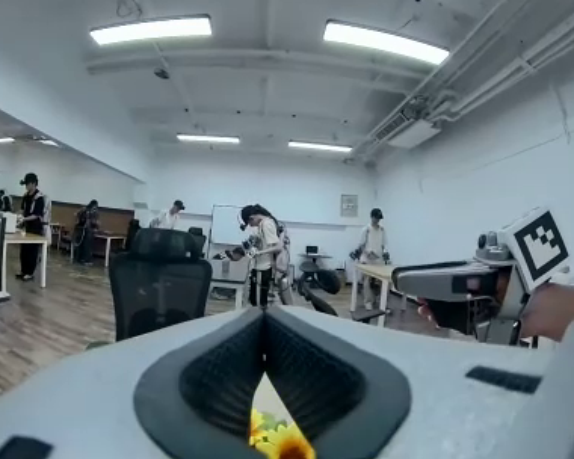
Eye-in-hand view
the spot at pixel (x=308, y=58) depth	259 centimetres
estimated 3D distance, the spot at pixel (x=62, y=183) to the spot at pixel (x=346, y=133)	760 centimetres
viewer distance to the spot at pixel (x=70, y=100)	219 centimetres
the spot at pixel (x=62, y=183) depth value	449 centimetres
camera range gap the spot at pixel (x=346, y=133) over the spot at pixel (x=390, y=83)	187 centimetres
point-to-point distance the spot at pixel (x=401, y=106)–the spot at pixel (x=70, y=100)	501 centimetres
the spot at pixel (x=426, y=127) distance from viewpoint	319 centimetres
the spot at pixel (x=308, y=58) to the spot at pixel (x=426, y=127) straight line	216 centimetres
